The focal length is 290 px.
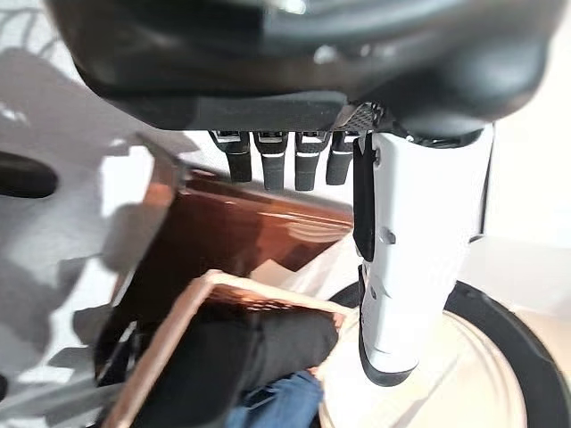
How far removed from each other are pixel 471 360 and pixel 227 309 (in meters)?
0.358

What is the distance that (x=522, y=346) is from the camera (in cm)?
38.6

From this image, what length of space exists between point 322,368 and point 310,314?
0.347 feet

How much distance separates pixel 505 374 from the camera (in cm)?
38.2

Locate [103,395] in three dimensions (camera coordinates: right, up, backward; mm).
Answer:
(-372, -359, -565)

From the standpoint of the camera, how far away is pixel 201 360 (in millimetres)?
280

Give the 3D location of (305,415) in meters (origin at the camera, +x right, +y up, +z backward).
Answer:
(0.014, -0.259, -0.370)

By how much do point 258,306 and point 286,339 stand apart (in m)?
0.047

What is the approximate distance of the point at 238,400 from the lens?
0.298 metres

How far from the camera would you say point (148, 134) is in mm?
552

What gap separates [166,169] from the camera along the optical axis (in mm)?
585

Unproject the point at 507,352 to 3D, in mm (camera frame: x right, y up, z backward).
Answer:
(288, -193, -396)

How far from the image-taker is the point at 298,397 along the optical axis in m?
0.354

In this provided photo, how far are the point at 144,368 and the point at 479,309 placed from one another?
1.526 feet

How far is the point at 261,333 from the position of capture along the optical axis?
0.301m

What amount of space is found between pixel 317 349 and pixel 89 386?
486mm

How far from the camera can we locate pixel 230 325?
29.2cm
